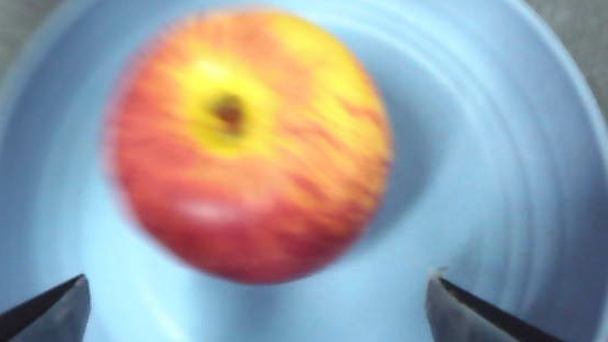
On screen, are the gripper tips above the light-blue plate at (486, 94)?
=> No.
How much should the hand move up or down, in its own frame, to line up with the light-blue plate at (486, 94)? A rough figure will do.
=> Go 4 cm up.
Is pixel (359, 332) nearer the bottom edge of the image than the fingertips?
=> Yes.
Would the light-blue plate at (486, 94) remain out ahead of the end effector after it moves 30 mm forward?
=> Yes.
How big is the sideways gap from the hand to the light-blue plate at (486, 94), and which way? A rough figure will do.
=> 8 cm right, approximately.
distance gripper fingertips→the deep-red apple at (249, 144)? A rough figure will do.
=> The deep-red apple at (249, 144) is 5 cm away.
